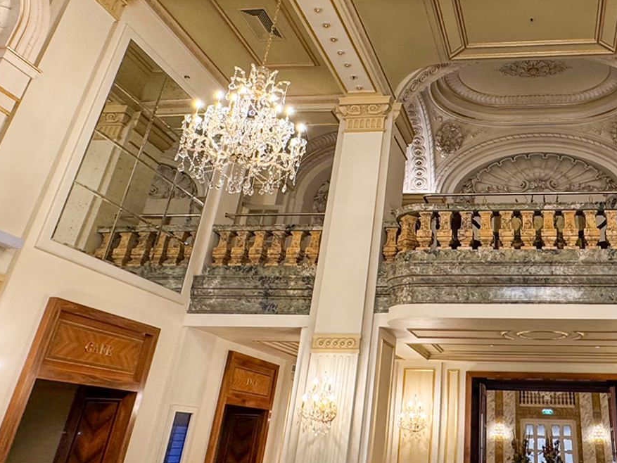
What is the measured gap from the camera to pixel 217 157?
5.33m

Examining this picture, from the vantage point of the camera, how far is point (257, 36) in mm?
7630

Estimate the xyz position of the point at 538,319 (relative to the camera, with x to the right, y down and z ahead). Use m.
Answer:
(2.41, 0.92, 5.75)

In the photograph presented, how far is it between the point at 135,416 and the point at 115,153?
2693 mm

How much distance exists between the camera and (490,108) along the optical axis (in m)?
10.0

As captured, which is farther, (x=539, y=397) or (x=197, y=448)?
(x=539, y=397)

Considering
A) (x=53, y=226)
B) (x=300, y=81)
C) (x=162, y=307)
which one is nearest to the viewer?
(x=53, y=226)

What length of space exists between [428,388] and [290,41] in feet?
18.0

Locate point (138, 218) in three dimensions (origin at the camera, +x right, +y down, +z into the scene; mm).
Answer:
(-1703, -193, 6897)

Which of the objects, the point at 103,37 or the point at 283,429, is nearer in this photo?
the point at 103,37

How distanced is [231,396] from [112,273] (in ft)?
8.98

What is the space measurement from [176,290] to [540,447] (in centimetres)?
1218

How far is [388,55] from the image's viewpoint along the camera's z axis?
7178 mm

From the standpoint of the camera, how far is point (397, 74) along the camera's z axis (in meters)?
7.47

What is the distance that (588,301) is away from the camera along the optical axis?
558 cm

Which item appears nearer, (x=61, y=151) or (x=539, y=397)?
(x=61, y=151)

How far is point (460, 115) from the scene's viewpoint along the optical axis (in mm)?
10156

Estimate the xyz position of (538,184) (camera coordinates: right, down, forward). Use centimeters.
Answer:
(426, -87, 996)

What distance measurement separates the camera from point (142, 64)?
6.86 meters

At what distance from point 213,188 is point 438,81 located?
439 cm

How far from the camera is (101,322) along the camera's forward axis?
6168mm

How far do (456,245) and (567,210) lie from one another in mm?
1346

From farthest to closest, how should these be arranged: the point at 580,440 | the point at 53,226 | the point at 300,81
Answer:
1. the point at 580,440
2. the point at 300,81
3. the point at 53,226
